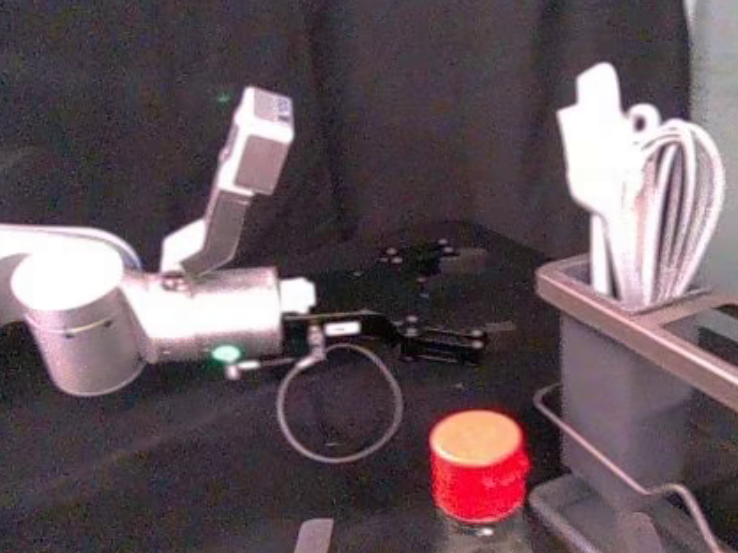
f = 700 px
Operator: What's the depth of the red cap in this frame?
Robot: ~0.217 m
Operator: How wide is the red cap where the fingers would close on it?
Robot: ~0.030 m
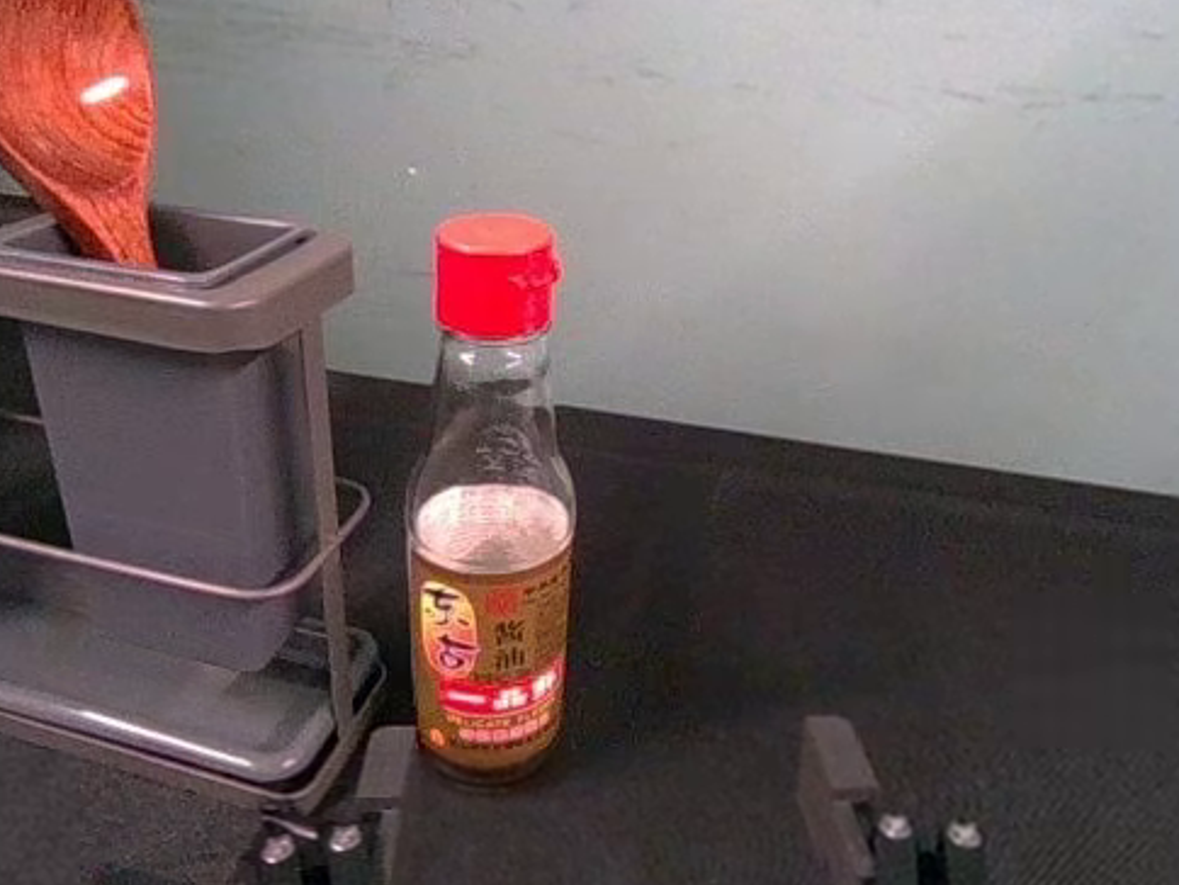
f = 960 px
Operator: What's the depth of the red cap in this frame?
Robot: ~0.227 m
